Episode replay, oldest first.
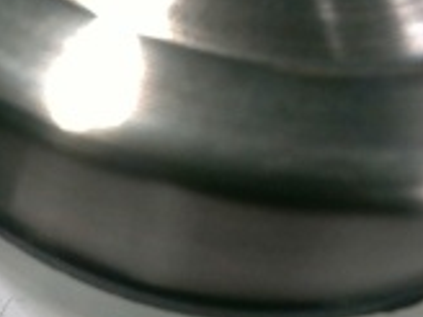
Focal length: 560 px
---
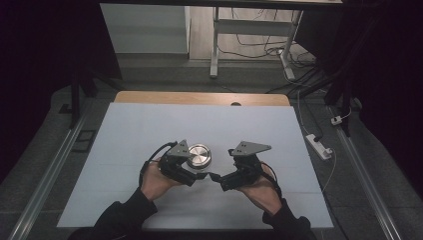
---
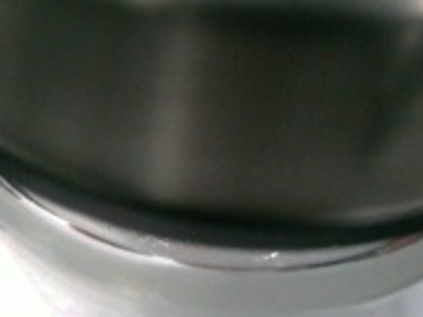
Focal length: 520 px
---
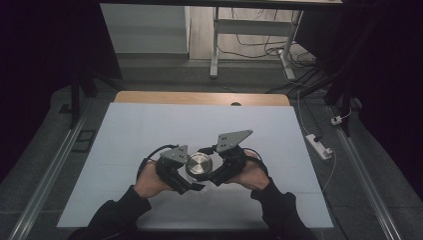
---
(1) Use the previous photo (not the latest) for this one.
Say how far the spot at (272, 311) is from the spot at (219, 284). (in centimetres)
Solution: 0.9cm
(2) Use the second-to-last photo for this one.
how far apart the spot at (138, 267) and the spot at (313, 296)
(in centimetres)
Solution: 2.4cm
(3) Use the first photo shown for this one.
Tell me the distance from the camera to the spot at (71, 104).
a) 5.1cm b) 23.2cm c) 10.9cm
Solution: a)
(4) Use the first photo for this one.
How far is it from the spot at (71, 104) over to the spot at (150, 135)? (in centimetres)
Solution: 0.8cm
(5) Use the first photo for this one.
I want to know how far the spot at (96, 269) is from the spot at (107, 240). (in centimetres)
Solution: 0.6cm
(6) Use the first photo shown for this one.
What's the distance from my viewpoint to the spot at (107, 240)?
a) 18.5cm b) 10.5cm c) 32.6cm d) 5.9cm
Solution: d)
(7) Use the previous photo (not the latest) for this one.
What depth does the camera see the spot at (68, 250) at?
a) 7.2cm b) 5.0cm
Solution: a)
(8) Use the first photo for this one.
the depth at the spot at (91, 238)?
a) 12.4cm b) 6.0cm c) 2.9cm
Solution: b)
